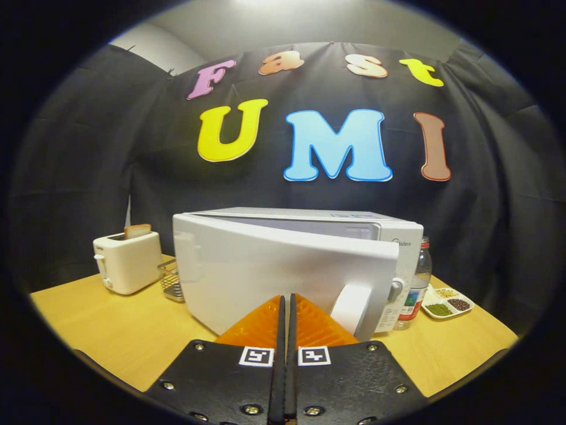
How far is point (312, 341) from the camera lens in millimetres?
78

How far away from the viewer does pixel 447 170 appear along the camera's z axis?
489 millimetres

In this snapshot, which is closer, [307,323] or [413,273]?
[307,323]

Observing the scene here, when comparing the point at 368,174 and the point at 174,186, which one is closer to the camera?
the point at 368,174

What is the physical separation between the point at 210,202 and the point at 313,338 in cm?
69.6

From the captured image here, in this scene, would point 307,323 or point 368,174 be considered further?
point 368,174

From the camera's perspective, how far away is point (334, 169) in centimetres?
58.2

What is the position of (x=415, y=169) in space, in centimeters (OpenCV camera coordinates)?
(43.9, -17.2, 52.0)

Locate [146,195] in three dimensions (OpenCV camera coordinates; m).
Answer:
(-0.670, -0.102, 0.775)

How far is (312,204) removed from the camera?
606 mm

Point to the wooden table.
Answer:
(104, 330)

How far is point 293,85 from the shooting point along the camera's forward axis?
62.9cm

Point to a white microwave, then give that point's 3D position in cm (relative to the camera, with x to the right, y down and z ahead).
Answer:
(380, 227), at (12.9, 2.2, 23.3)

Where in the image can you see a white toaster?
(127,261)

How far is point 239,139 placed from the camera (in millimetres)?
666

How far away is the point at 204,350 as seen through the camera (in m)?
0.06

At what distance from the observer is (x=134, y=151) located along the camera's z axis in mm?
793

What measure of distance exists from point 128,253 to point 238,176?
1.523 ft

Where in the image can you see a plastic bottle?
(417, 283)

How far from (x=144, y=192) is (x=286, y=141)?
73.2cm

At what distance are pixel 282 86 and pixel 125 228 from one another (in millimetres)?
806

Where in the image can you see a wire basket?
(173,281)
